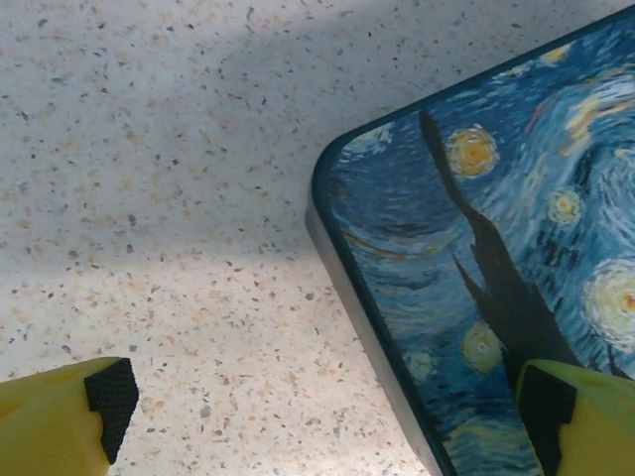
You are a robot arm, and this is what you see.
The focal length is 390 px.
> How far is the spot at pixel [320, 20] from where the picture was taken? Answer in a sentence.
The depth of the spot at pixel [320, 20] is 17.3 centimetres.
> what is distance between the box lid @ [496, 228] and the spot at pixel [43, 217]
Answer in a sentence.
The direct distance between the box lid @ [496, 228] and the spot at pixel [43, 217] works out to 16.8 centimetres.
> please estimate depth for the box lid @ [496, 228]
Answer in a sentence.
The box lid @ [496, 228] has a depth from the camera of 10.7 centimetres.
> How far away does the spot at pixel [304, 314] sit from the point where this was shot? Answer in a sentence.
Looking through the camera, the spot at pixel [304, 314] is about 16.2 centimetres away.
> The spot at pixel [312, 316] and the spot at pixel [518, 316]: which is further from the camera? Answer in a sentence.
Between the spot at pixel [312, 316] and the spot at pixel [518, 316], the object deeper in the scene is the spot at pixel [312, 316].
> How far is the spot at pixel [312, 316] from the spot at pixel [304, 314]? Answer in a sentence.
The distance separating the spot at pixel [312, 316] and the spot at pixel [304, 314] is roughly 0.3 centimetres.
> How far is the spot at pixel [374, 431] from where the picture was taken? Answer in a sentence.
The camera depth at the spot at pixel [374, 431] is 16.1 centimetres.
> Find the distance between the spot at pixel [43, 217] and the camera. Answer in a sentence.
From the lens, the spot at pixel [43, 217] is about 15.5 centimetres away.
